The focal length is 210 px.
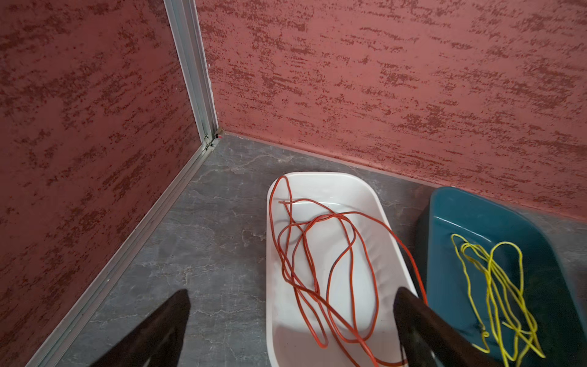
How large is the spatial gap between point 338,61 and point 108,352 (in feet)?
1.260

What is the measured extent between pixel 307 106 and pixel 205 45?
212 millimetres

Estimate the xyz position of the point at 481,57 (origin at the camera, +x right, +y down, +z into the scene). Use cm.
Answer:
(26.5, -16.3, 28.8)

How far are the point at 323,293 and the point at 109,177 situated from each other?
33.3cm

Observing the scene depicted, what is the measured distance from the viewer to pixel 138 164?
33.6cm

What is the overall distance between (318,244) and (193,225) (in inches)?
7.76

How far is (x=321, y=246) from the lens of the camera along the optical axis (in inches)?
12.49

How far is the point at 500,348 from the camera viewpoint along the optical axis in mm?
250

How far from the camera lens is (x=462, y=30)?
0.273m

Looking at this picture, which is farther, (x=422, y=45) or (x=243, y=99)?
(x=243, y=99)

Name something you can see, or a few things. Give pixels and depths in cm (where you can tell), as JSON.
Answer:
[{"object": "cables", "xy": [311, 259]}, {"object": "teal oblong plastic tray", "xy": [445, 222], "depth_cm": 36.3}, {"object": "aluminium corner post", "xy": [193, 79], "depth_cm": 39.6}, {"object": "white oblong plastic tray", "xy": [317, 176], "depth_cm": 32.5}]

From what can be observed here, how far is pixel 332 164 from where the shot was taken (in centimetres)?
43.7

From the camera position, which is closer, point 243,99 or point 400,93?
point 400,93

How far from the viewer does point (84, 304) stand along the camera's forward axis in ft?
0.917

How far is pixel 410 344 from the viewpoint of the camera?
3.28 inches

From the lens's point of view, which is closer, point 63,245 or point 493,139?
point 63,245

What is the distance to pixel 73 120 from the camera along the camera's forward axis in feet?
0.766

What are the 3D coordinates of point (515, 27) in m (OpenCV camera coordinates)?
(0.282, -0.182, 0.259)
